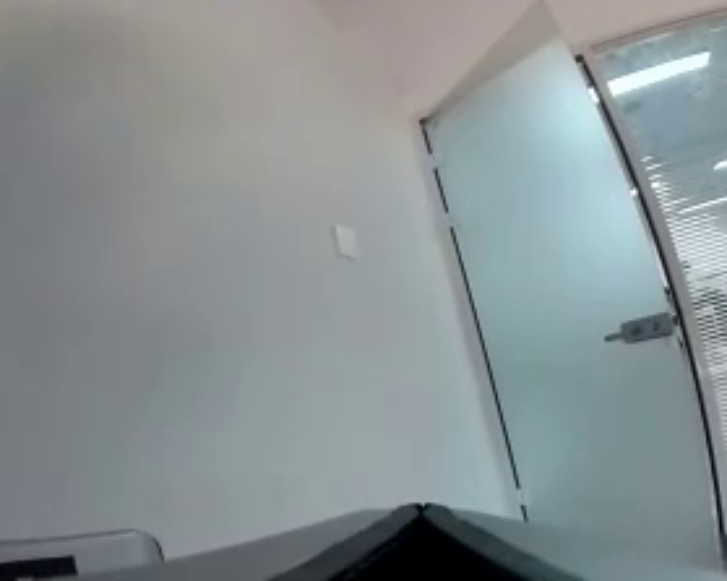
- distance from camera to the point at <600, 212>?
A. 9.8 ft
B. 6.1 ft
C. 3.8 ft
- C
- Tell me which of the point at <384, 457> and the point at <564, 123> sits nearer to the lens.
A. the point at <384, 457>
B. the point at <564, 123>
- A
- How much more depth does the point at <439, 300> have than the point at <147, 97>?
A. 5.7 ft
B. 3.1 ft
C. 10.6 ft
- B
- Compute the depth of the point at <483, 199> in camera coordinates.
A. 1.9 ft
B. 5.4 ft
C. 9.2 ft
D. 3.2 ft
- B
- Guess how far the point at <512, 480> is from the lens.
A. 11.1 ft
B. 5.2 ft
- B
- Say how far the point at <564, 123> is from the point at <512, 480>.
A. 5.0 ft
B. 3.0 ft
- A
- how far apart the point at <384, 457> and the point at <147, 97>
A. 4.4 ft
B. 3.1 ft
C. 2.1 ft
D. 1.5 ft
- B
